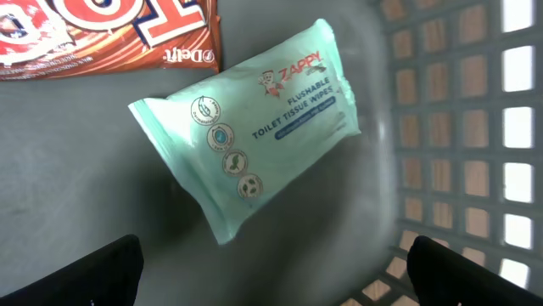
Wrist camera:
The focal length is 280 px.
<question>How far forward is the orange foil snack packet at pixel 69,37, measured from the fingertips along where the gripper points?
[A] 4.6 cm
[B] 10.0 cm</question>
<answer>A</answer>
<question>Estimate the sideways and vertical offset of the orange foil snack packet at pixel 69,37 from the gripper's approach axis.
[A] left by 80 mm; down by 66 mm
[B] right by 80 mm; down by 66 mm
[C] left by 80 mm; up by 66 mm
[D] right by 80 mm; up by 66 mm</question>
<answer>C</answer>
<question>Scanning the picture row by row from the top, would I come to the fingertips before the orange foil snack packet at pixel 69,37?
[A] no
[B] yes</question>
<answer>A</answer>
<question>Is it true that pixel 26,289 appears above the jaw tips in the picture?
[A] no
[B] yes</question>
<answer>A</answer>
